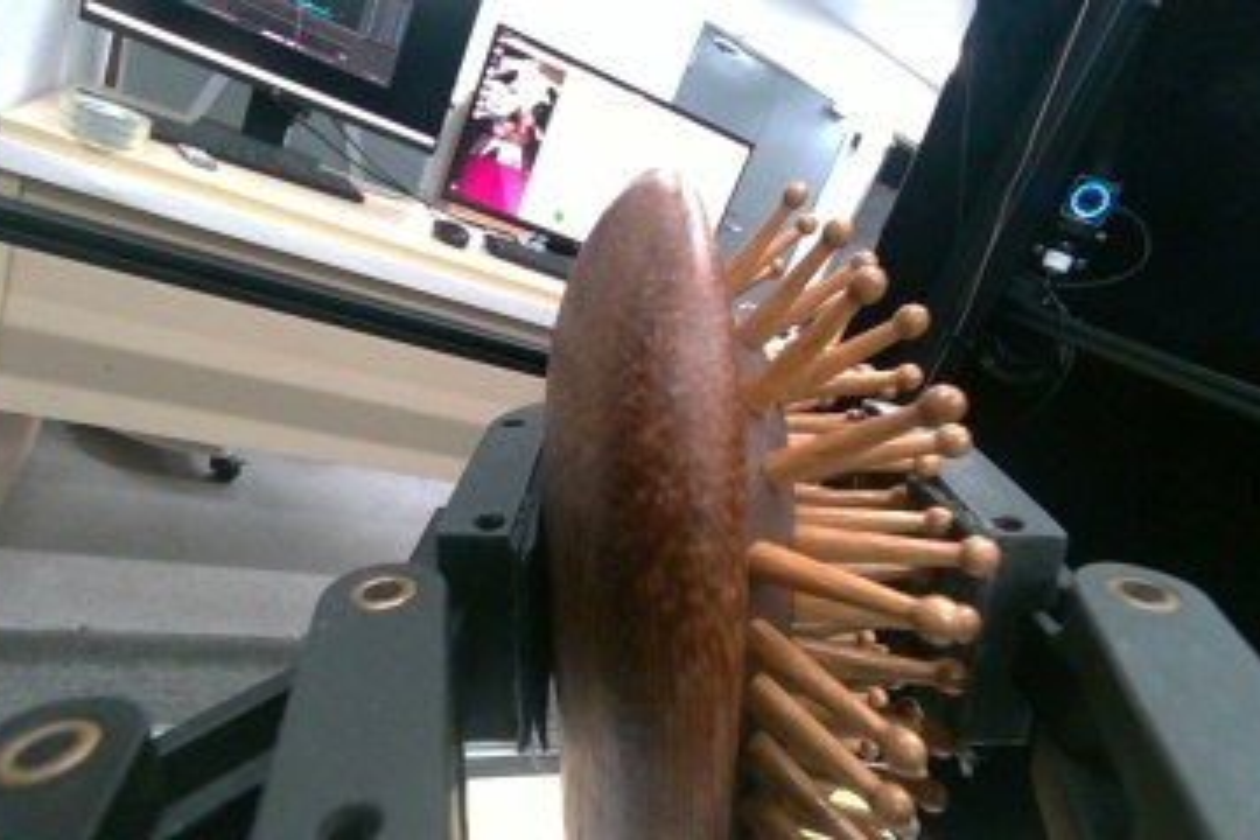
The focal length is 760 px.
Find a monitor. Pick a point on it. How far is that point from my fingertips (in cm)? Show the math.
Where the fingertips would meet: at (699, 470), depth ~ 11.4 cm
Monitor: at (565, 131), depth ~ 158.4 cm
Forward = object depth - fingertip depth = 158.4 - 11.4 = 147.0 cm
Right of the fingertips ~ -15.5 cm
Down from the fingertips ~ -61.2 cm
Distance = sqrt(forward**2 + right**2 + down**2) = sqrt(147.0**2 + (-15.5)**2 + (-61.2)**2) = 160.0 cm
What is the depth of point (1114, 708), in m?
0.062
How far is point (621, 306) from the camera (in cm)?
7.5
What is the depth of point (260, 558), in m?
1.538
